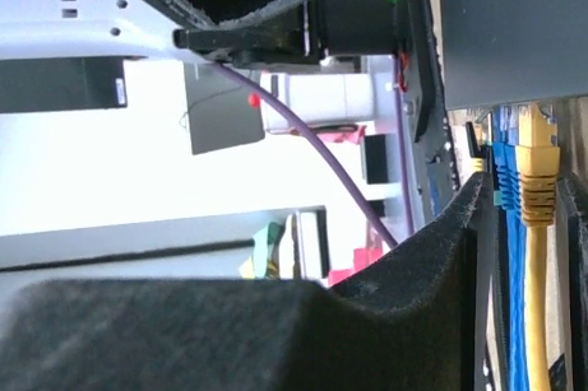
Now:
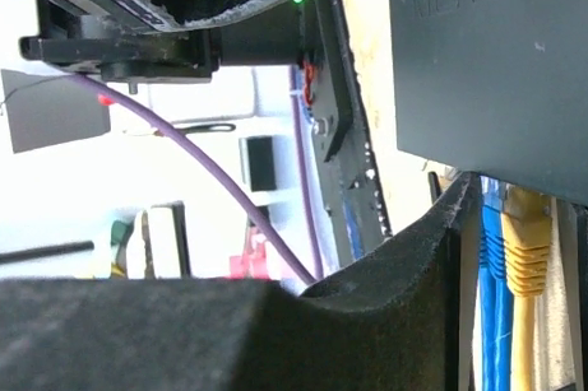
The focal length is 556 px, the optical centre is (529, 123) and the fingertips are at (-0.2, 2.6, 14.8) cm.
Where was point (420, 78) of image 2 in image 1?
[456, 28]
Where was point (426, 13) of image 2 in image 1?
out of view
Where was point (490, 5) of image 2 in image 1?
out of view
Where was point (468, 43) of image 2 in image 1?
out of view
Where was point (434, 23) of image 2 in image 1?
out of view
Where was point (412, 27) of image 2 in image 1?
out of view
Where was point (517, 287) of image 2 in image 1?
[527, 216]
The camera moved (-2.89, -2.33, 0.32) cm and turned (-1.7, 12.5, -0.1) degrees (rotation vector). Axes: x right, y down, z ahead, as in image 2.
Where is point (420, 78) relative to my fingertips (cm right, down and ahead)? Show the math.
Match in image 1: (456, 28)
Lens distortion: small
Corrected for the turn = (456, 28) rotated by (1.7, -12.5, 0.1) degrees = (326, 5)
Shift in x = 326 - 420 = -94 px
Pixels from centre = 326 - 529 = -203 px
Depth = (focal length * move right - pixels from centre * move ahead) / shift = (556 * (-2.89) - (-203) * 0.32) / (-94) = (-1606.84 - (-64.96)) / (-94) = -1541.88 / (-94) = 16.4 cm
Right of the camera = (x - centre x) * depth / focal length = (420 - 529) * 16.4 / 556 = -3.2 cm
Down from the camera = (y - centre y) * depth / focal length = (78 - 123) * 16.4 / 556 = -1.3 cm
Offset = (right, down, depth) - fingertips = (-3.2, -1.3, 16.4) - (-0.2, 2.6, 14.8) = (-3.0, -3.9, 1.6) cm
Is that point where the fingertips would close? no
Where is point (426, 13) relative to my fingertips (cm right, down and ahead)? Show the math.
Match in image 1: out of view, so can't triangulate
Estimated depth ~ 16.2 cm
Right of the camera = (x - centre x) * depth / focal length = (426 - 529) * 16.2 / 556 = -3.0 cm
Down from the camera = (y - centre y) * depth / focal length = (13 - 123) * 16.2 / 556 = -3.2 cm
Offset = (right, down, depth) - fingertips = (-3.0, -3.2, 16.2) - (-0.2, 2.6, 14.8) = (-2.8, -5.8, 1.4) cm
Is that point where the fingertips would close? no
